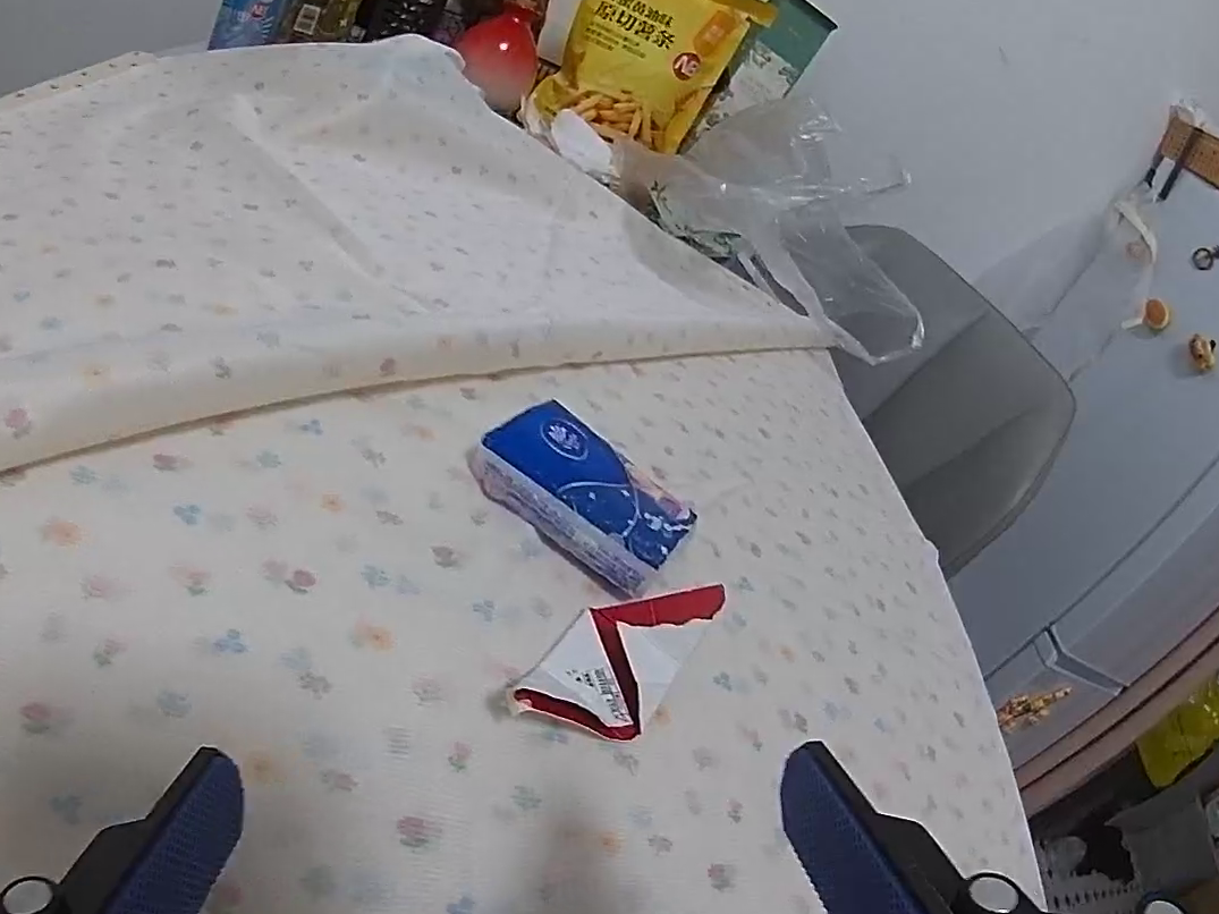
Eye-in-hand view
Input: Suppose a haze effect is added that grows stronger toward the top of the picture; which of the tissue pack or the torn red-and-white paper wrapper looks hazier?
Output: The tissue pack.
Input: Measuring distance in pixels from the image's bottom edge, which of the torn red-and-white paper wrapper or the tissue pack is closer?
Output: The torn red-and-white paper wrapper.
